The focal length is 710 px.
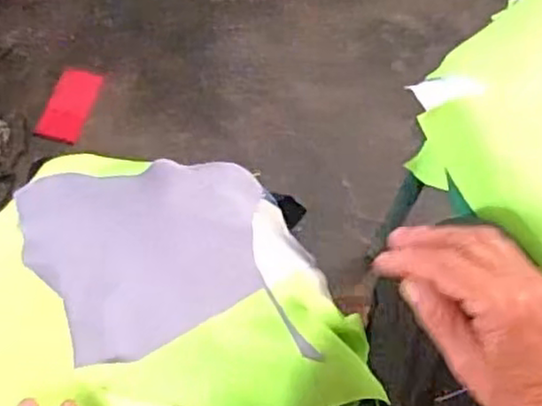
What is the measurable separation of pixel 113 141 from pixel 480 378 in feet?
2.66

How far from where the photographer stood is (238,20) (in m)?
1.14

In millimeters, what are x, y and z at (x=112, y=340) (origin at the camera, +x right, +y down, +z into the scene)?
(-126, 108, 564)

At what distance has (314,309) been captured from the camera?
0.57 m

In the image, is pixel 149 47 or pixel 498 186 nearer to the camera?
pixel 498 186

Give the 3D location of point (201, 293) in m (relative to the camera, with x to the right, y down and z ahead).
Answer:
(-0.060, 0.078, 0.613)

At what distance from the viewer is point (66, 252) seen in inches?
23.63

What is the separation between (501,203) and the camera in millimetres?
514

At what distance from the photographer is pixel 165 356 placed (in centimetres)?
54.2

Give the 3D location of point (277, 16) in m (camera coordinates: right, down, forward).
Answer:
(0.011, -0.314, 1.175)

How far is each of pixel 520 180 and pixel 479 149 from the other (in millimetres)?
38

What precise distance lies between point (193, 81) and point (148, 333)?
618 millimetres

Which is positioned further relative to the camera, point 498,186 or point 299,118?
point 299,118

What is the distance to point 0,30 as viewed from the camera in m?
1.15

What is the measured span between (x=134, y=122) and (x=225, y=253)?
1.709 feet

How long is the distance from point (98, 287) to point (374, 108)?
62.4cm

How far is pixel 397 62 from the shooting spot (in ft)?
3.54

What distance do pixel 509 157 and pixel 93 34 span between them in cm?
83.7

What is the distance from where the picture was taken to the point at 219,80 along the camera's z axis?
1.12 meters

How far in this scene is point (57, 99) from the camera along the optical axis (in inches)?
44.30
